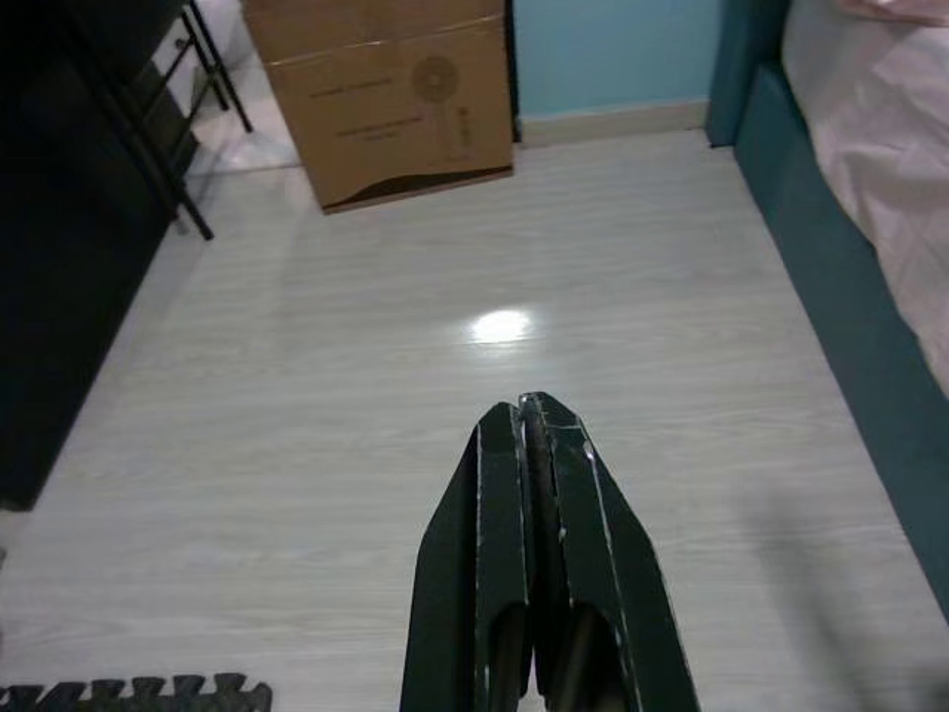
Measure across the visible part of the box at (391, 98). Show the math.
Actual size ≈ 40.6 cm
Opposite edges: (281, 106), (507, 90)
Size in pixels = √((507 − 281)² + (106 − 90)²) = 227 px
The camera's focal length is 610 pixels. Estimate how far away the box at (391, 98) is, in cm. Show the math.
Depth = focal length × actual size ÷ size in pixels = 610 × 40.6 ÷ 227 = 109.1 cm
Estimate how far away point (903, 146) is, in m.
0.71
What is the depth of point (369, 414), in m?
0.98
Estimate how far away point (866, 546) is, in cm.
79.7
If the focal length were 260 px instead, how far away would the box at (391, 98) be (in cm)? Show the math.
Depth = focal length × actual size ÷ size in pixels = 260 × 40.6 ÷ 227 = 46.5 cm
